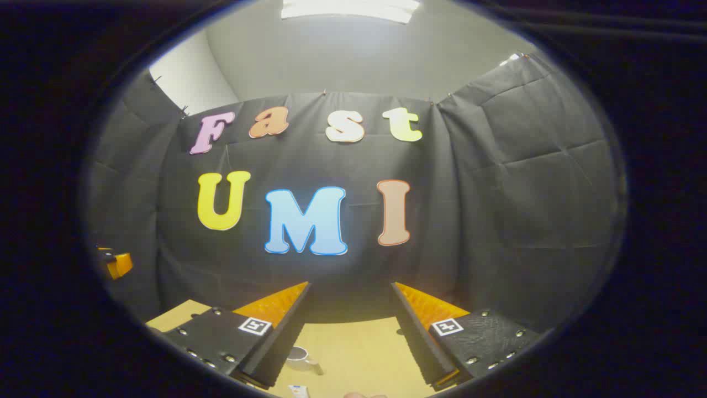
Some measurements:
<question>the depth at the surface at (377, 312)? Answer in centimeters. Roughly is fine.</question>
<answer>approximately 64 centimeters</answer>
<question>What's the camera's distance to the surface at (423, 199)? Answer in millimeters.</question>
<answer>approximately 763 millimeters</answer>
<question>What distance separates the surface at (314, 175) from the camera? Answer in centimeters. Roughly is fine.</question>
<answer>approximately 71 centimeters</answer>
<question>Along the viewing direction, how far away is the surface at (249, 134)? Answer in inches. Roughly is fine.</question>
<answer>approximately 28 inches</answer>
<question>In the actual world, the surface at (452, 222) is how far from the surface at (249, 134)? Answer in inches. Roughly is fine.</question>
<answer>approximately 43 inches</answer>
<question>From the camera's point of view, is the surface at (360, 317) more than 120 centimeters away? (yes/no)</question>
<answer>no</answer>
